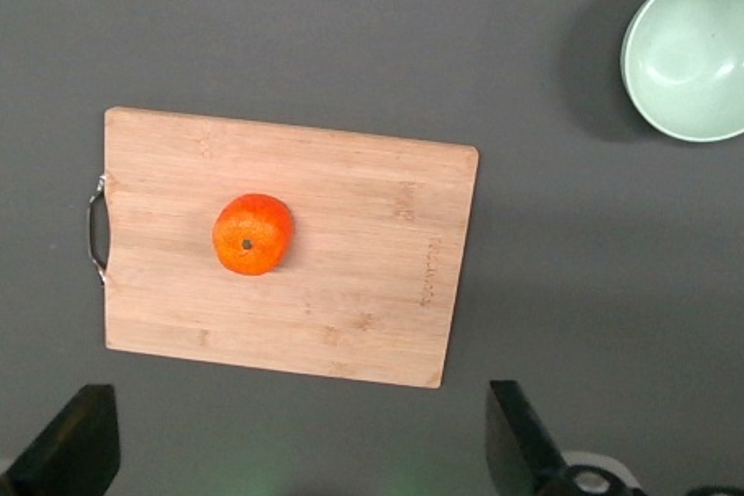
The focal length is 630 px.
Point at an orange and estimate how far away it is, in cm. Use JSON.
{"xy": [253, 227], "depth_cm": 52.0}
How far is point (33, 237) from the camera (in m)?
0.60
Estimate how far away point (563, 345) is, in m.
0.60
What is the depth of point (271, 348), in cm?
61.0
